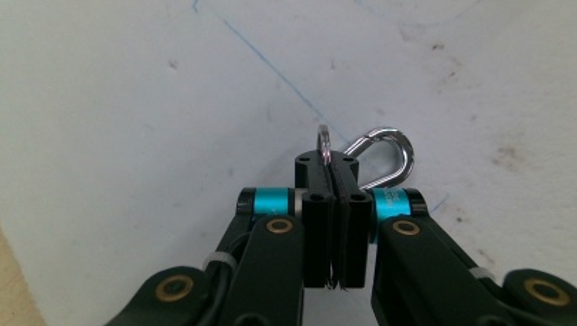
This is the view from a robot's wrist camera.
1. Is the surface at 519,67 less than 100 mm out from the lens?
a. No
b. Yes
a
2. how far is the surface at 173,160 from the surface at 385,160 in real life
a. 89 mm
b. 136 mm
a
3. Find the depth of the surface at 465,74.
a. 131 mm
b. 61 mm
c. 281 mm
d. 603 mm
a
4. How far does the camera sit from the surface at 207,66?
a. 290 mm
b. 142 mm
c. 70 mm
b
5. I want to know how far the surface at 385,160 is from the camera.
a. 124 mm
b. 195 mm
a
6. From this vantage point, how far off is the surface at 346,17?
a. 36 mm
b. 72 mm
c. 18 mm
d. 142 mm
d
